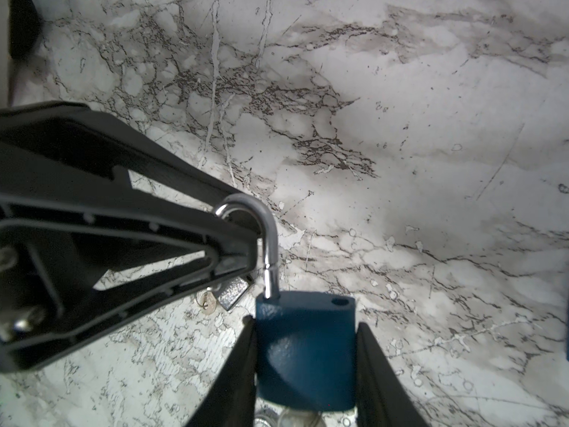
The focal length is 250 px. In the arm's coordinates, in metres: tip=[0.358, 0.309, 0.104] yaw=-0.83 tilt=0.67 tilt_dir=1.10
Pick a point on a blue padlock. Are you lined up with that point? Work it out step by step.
Blue padlock: pixel (304, 356)
Spot straight below the gripper: (308, 337)
Offset right in the picture ≈ 0.001 m
Offset up in the picture ≈ -0.002 m
Picture right, in the arm's axes = (cos(yaw), sin(yaw)) = (cos(-0.83), sin(-0.83)) = (0.675, -0.738)
Picture up, in the arm's axes = (-sin(yaw), cos(yaw)) = (0.738, 0.675)
Move = offset right × picture right + offset up × picture up = 0.001 × (0.675, -0.738) + (-0.002) × (0.738, 0.675) = (-0.001, -0.002) m
Goal = tip + move = (0.358, 0.309) + (-0.001, -0.002) = (0.357, 0.307) m
Length of the move = √((-0.001)² + (-0.002)²) = 0.002 m
Lined up (within 0.02 m)? 0.002 < 0.02, so yes
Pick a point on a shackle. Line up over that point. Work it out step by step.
Shackle: pixel (270, 233)
Spot straight below the gripper: (308, 337)
Offset right in the picture ≈ -0.014 m
Offset up in the picture ≈ 0.037 m
Picture right, in the arm's axes = (cos(yaw), sin(yaw)) = (cos(-0.83), sin(-0.83)) = (0.675, -0.738)
Picture up, in the arm's axes = (-sin(yaw), cos(yaw)) = (0.738, 0.675)
Move = offset right × picture right + offset up × picture up = -0.014 × (0.675, -0.738) + 0.037 × (0.738, 0.675) = (0.018, 0.035) m
Goal = tip + move = (0.358, 0.309) + (0.018, 0.035) = (0.376, 0.344) m
Length of the move = √(0.018² + 0.035²) = 0.039 m
Already lined up (within 0.02 m)? 0.039 ≥ 0.02, so no
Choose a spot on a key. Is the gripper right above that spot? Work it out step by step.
Key: pixel (208, 302)
Spot straight below the gripper: (308, 337)
Offset right in the picture ≈ -0.110 m
Offset up in the picture ≈ -0.013 m (measured in the arm's xy plane; from this camera angle, the point appears above the landing spot)
Picture right, in the arm's axes = (cos(yaw), sin(yaw)) = (cos(-0.83), sin(-0.83)) = (0.675, -0.738)
Picture up, in the arm's axes = (-sin(yaw), cos(yaw)) = (0.738, 0.675)
Move = offset right × picture right + offset up × picture up = -0.110 × (0.675, -0.738) + (-0.013) × (0.738, 0.675) = (-0.084, 0.072) m
Goal = tip + move = (0.358, 0.309) + (-0.084, 0.072) = (0.274, 0.381) m
Length of the move = √((-0.084)² + 0.072²) = 0.111 m
Lined up (within 0.02 m)? 0.111 ≥ 0.02, so no
